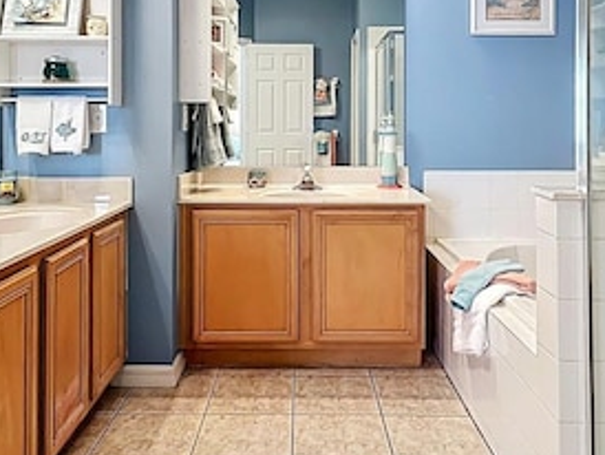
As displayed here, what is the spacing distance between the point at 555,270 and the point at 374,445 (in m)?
1.10

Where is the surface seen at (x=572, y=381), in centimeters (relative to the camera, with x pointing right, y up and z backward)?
(71, -39, -178)

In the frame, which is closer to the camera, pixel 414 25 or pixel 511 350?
pixel 511 350

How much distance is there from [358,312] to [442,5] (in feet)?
5.57

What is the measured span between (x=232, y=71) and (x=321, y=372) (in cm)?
158

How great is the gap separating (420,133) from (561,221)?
186 centimetres

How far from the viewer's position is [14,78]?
2723 mm

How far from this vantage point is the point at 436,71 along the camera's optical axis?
11.3 ft

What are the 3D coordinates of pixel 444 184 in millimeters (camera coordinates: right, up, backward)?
(776, 253, -3525)

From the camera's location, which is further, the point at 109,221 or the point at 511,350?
the point at 109,221

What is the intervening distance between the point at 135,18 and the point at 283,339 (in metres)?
1.62

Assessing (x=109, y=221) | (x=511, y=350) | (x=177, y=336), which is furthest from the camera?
(x=177, y=336)

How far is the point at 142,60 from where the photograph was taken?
9.13ft

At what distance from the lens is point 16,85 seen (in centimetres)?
266

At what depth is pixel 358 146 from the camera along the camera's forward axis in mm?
3537

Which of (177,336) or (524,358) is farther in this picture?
(177,336)

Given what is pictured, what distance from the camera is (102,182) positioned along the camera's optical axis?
2845 mm

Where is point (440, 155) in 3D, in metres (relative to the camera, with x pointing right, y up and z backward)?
(0.76, 0.41, -3.52)

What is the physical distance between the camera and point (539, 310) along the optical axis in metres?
1.90

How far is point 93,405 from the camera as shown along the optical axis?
2.57 meters

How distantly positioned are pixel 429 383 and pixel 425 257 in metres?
0.57

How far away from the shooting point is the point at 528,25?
3404 millimetres

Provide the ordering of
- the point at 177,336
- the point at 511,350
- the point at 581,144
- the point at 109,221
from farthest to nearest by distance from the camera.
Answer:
1. the point at 177,336
2. the point at 109,221
3. the point at 511,350
4. the point at 581,144
